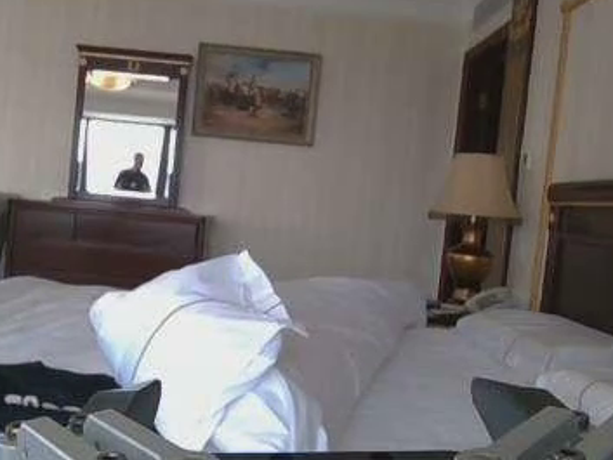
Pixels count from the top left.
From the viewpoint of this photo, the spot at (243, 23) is 4432 mm away.
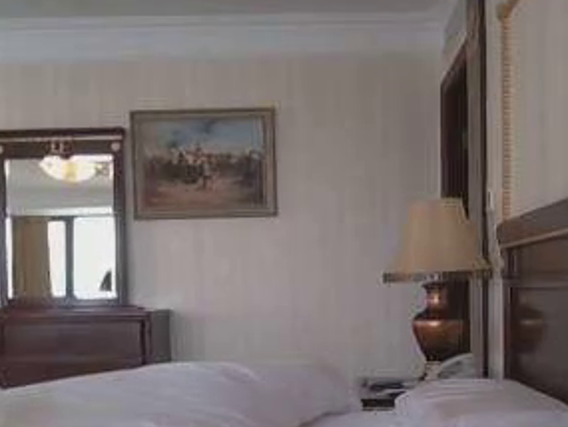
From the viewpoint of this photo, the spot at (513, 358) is 2512 mm away.
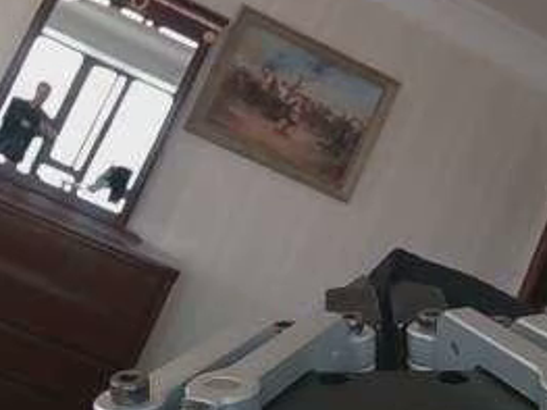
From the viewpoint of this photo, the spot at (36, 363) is 3014 mm away.
